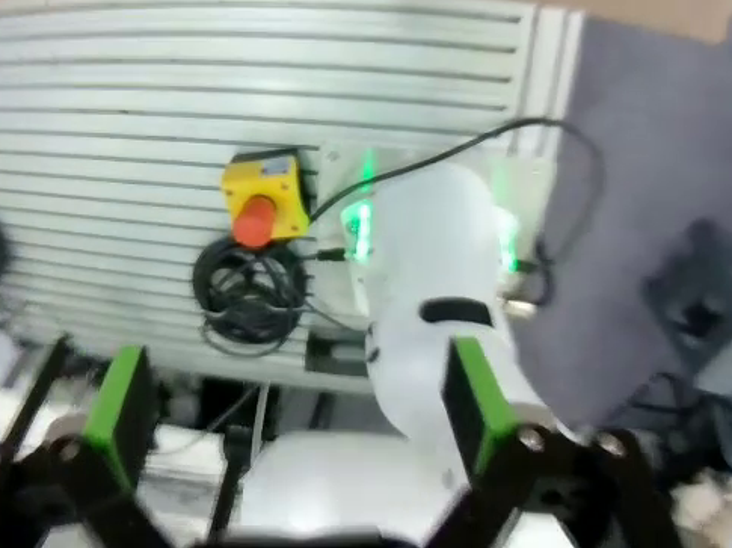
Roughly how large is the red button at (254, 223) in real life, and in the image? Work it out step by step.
True span: about 5.0 cm
Edge pixels: (247, 246), (263, 196)
Span in pixels = sqrt((263 - 247)^2 + (246 - 196)^2) = 52 px
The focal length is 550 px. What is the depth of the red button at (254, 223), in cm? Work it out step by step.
Depth = focal length * true span / span in pixels = 550 * 5.0 / 52 = 52.9 cm
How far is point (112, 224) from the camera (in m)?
0.669
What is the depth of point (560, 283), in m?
1.558
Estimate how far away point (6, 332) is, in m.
0.825
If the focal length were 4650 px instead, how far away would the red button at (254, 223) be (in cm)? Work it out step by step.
Depth = focal length * true span / span in pixels = 4650 * 5.0 / 52 = 447.1 cm
